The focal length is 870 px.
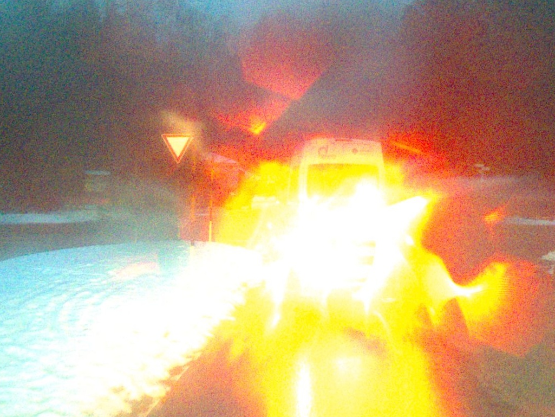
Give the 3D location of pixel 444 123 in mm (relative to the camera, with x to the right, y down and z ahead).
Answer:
(11136, -5412, 57527)

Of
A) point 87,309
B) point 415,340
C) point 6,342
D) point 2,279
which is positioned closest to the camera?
point 6,342

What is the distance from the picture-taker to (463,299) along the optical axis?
13330 millimetres

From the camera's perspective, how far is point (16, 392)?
6.17m

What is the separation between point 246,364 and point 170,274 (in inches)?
260

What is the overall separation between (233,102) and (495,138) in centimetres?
3628

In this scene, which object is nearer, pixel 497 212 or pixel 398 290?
pixel 398 290

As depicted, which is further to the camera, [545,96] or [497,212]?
[545,96]

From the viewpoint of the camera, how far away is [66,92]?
1913 inches

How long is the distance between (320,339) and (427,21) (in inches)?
2077

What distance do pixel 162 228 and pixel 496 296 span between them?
11925 millimetres

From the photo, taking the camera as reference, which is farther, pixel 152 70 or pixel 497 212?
pixel 497 212

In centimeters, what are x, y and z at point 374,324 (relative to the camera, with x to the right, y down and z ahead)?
(123, 140, 1104)

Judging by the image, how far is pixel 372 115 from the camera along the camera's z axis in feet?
204

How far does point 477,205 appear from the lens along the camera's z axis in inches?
1821

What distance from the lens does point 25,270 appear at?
14964mm

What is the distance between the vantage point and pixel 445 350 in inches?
349

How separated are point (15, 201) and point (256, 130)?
85.7 ft

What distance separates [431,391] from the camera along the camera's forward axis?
23.1ft

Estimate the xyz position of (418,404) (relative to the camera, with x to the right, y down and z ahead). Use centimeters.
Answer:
(108, 144, 666)

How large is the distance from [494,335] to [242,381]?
11.6ft

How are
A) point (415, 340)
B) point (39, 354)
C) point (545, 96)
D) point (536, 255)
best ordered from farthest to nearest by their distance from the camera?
point (545, 96) > point (536, 255) > point (415, 340) > point (39, 354)

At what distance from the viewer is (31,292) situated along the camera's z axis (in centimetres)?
1170
